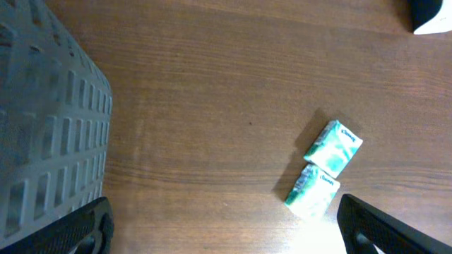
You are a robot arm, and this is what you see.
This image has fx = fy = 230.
Operator: how much left or right till im lined up with the grey slotted basket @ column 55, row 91
Robot: 11.0 cm to the left
Operator: How far is the grey slotted basket beyond where the jaws currently end, along the gripper axis?
Robot: 7.1 cm
